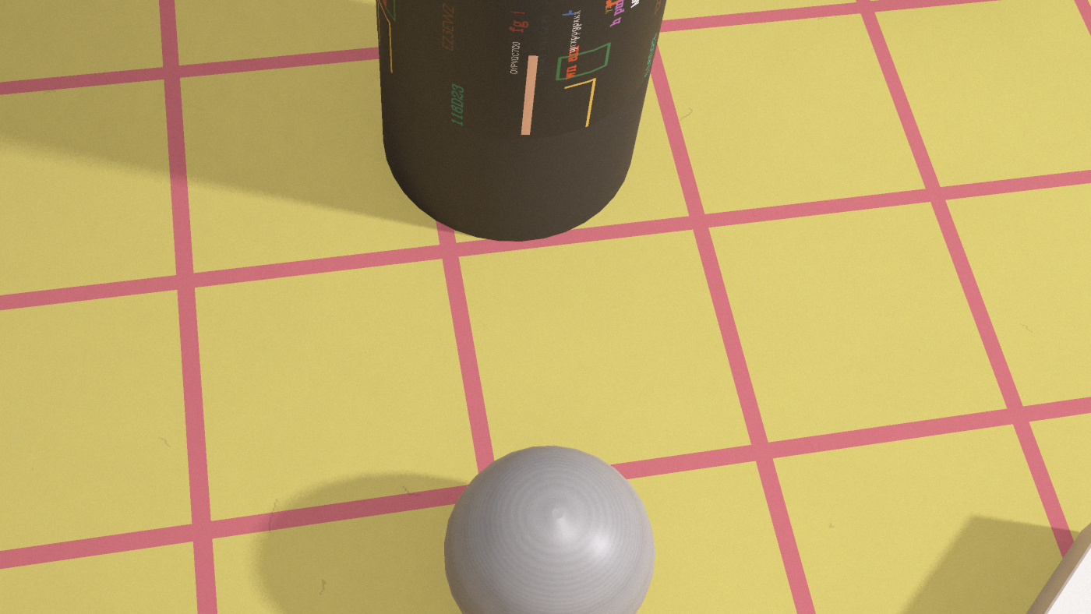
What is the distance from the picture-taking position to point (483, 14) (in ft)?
0.837

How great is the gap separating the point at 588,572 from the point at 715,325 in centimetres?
8.6

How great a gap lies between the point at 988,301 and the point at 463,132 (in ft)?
0.422

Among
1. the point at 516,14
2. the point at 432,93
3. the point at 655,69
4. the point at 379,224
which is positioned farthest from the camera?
the point at 655,69

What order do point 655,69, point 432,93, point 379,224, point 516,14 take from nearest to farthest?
point 516,14 → point 432,93 → point 379,224 → point 655,69

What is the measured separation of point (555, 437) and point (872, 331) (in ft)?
0.254

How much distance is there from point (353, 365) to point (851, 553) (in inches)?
4.43

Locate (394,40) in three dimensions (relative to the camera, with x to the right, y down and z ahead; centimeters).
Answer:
(-3.0, -5.3, 28.1)

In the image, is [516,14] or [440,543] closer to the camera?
[516,14]

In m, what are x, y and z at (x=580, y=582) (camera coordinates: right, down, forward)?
(0.006, 0.048, 0.246)

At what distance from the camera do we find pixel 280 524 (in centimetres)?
28.4

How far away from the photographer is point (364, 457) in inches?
11.52

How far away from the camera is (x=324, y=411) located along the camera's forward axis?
297 millimetres

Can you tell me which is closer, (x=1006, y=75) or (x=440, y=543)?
(x=440, y=543)

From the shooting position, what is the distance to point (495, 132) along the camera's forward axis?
285mm

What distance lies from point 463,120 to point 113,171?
0.092 m

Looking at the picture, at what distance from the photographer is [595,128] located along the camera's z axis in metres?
0.292

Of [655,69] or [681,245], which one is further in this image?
[655,69]

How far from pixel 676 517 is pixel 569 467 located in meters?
0.045

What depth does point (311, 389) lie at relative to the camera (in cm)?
29.9

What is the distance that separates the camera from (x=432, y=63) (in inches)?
10.79

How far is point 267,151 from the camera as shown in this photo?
32.9 centimetres

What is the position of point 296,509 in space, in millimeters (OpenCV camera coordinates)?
(-51, 41, 286)
